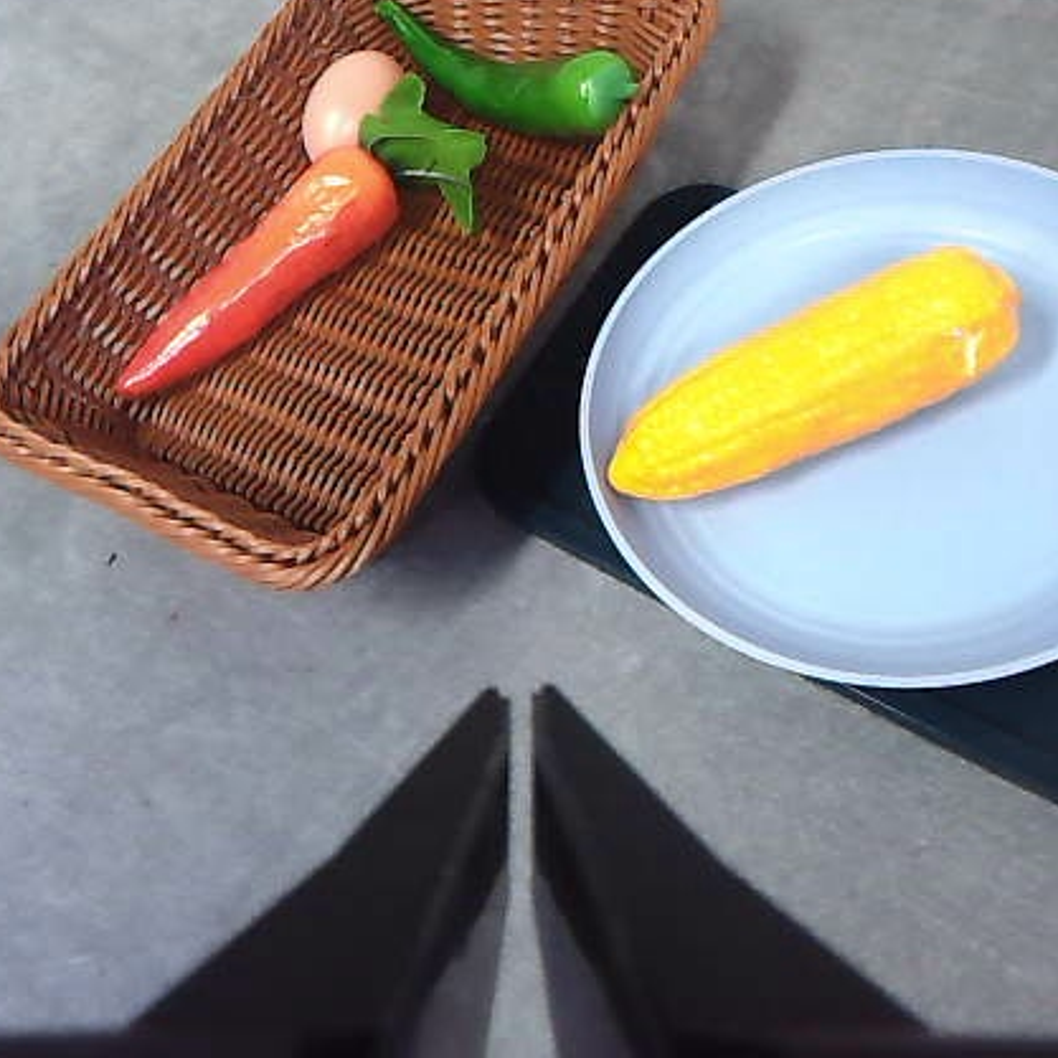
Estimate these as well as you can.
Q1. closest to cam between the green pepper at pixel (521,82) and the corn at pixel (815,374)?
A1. the corn

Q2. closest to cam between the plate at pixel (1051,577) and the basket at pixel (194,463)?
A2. the plate

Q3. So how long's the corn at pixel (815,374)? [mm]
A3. 138 mm

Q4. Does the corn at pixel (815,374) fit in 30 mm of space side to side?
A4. no

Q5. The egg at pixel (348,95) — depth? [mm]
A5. 483 mm

